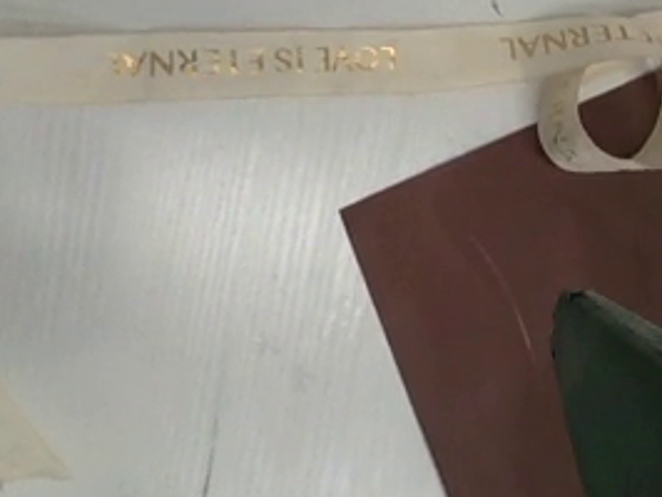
the cream ribbon seen at (267, 58) camera distance:
36.7cm
depth to the spot at pixel (177, 361):
37.0cm
nearer the camera, the spot at pixel (518, 177) or the spot at pixel (6, 423):
the spot at pixel (6, 423)
the spot at pixel (444, 441) distance from viewpoint:
41.0cm
estimated depth of the spot at pixel (130, 448):
36.9cm
